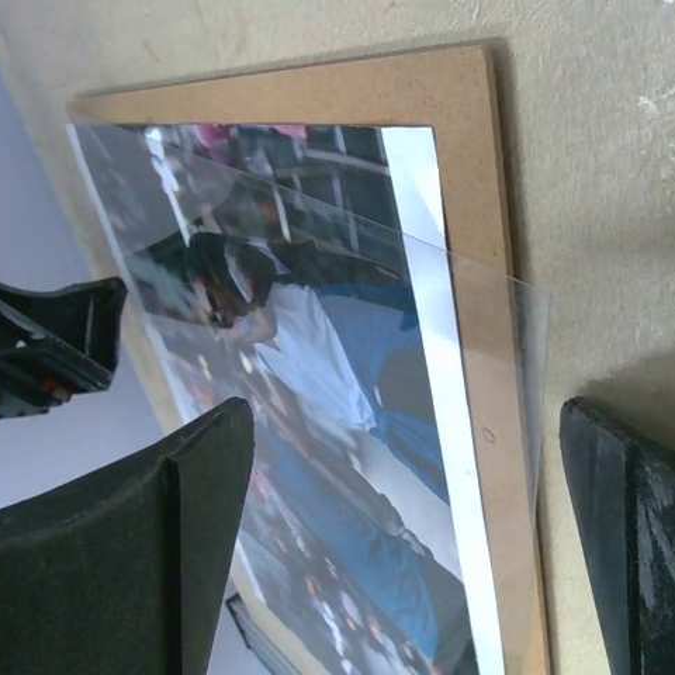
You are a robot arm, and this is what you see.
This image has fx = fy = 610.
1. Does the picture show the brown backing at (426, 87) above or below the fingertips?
above
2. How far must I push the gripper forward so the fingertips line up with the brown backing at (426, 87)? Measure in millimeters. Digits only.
48
